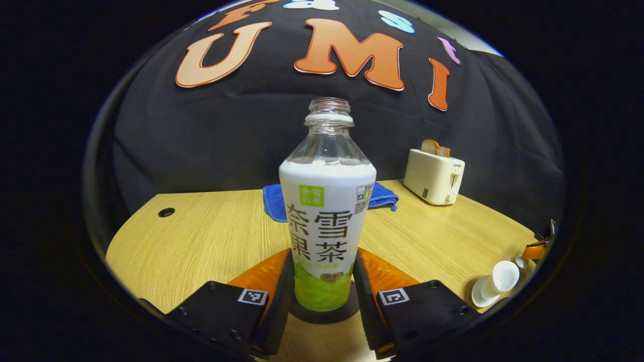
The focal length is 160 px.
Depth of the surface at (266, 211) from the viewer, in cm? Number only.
10.9
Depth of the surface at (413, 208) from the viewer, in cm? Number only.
12.5
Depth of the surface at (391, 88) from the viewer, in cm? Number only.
13.2
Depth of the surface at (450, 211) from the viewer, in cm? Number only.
11.8
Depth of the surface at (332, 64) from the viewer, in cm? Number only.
11.0
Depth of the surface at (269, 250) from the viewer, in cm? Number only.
7.3
